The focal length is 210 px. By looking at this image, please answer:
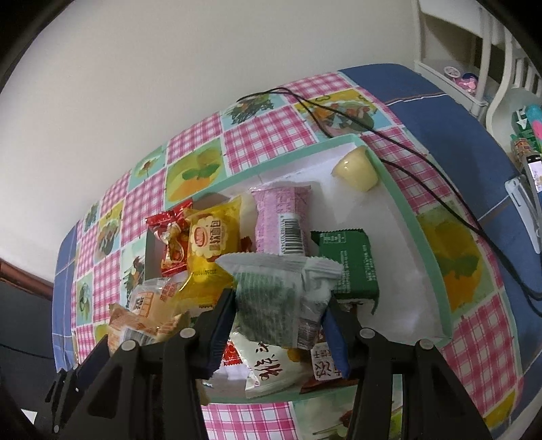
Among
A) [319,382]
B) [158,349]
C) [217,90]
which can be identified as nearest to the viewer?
[158,349]

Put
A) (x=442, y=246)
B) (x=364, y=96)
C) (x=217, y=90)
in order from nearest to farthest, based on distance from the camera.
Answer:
(x=442, y=246) → (x=364, y=96) → (x=217, y=90)

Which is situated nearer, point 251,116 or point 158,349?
point 158,349

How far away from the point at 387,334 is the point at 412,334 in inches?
0.96

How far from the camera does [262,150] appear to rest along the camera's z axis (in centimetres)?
26.6

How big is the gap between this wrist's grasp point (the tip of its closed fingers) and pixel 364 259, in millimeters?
68

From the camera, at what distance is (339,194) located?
0.209 metres

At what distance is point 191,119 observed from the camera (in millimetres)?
355

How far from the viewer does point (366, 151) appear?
7.38 inches

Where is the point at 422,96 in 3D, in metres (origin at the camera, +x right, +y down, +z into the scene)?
(0.263, -0.252, 0.233)

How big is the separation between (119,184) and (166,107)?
21.6 centimetres

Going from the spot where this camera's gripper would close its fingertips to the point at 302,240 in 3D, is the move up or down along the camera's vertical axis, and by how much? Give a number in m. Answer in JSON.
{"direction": "up", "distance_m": 0.034}

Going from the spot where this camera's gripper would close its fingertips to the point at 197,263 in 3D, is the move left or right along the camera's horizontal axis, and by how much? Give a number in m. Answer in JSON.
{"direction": "left", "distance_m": 0.062}

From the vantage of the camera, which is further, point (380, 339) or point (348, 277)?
point (348, 277)

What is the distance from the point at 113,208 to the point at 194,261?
0.363m

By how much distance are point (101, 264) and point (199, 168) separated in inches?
11.22

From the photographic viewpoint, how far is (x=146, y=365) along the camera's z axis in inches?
2.37

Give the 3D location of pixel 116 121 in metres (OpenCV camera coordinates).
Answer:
(-0.335, -0.248, 0.291)

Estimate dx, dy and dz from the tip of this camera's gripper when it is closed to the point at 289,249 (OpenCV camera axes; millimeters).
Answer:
(11, -27, 36)

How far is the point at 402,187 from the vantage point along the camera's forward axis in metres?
0.192

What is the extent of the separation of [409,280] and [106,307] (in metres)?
0.445

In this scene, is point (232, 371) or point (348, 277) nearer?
point (348, 277)

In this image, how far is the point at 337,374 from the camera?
0.417 feet

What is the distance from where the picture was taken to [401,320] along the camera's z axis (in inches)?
5.75

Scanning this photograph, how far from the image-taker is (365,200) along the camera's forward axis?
0.197 m

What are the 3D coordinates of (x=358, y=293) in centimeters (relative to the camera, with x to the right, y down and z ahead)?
(5.4, 3.6, 12.3)

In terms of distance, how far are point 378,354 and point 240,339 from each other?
0.125 m
